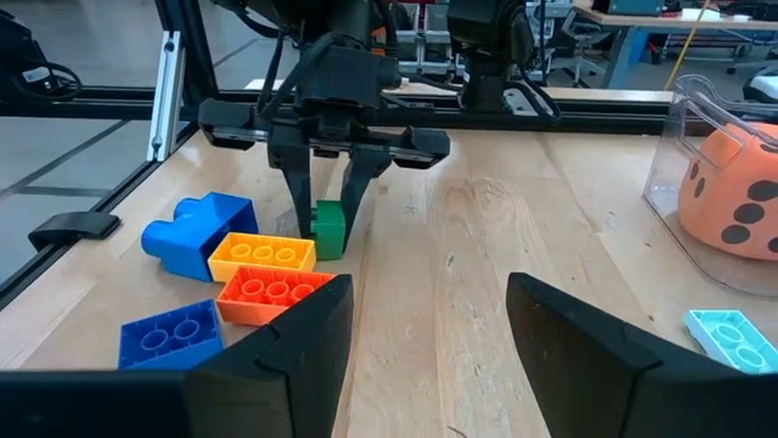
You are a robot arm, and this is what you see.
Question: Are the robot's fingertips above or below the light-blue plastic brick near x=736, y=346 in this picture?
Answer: above

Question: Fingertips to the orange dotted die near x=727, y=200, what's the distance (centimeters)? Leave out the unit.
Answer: 29.2

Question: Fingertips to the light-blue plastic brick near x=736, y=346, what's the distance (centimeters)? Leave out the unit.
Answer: 22.8

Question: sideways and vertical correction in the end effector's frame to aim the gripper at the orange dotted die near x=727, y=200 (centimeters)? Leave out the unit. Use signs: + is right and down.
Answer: (23.2, 2.8)

